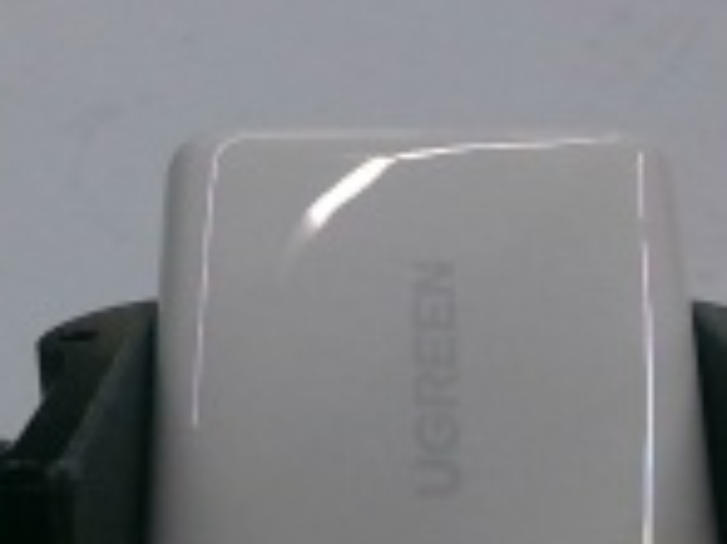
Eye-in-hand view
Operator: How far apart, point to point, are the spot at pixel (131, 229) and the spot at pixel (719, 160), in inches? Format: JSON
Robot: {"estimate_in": 6.1}
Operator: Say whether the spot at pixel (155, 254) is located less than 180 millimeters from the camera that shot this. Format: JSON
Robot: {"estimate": false}
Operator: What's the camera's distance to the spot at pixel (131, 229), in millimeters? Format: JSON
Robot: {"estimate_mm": 274}
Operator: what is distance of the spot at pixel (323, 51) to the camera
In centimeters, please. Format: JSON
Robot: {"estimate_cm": 31.2}
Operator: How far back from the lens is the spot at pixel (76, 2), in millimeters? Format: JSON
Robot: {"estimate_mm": 321}
